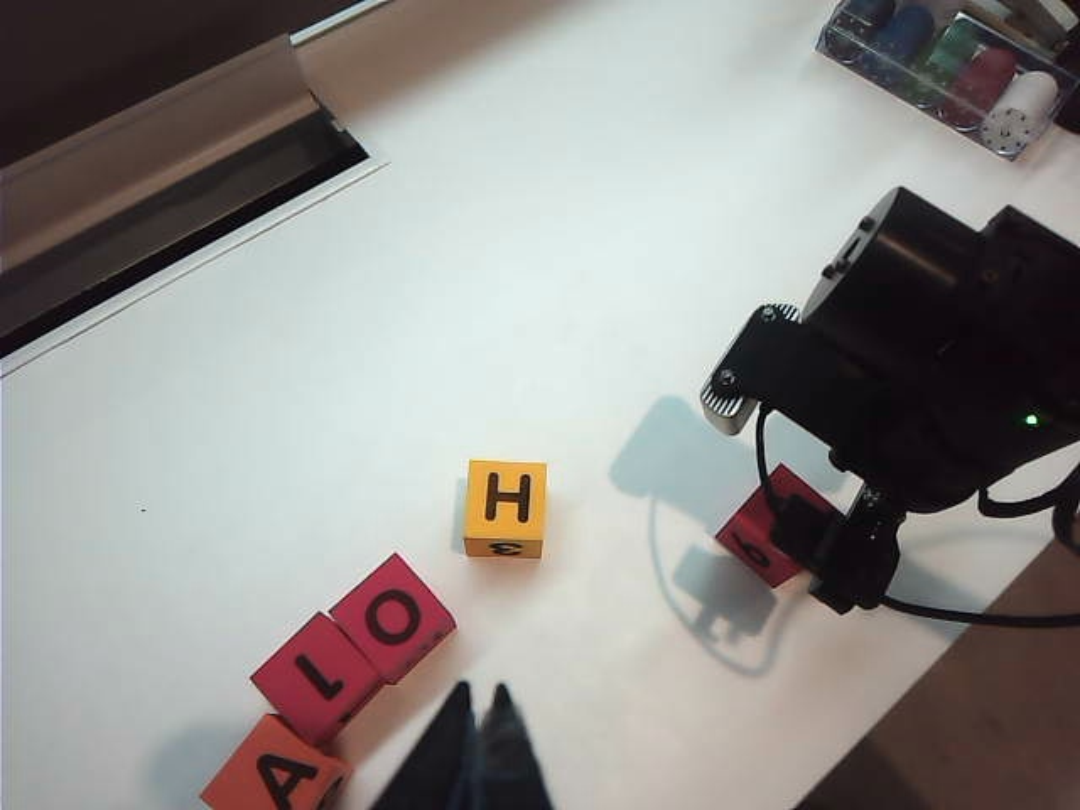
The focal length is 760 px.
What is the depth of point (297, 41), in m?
0.698
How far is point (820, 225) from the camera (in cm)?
63.8
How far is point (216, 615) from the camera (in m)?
0.494
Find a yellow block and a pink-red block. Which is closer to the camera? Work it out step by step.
Yellow block: pixel (508, 490), depth ≈ 48.1 cm
Pink-red block: pixel (316, 679), depth ≈ 43.4 cm
Comparison: 43.4 < 48.1
Answer: pink-red block
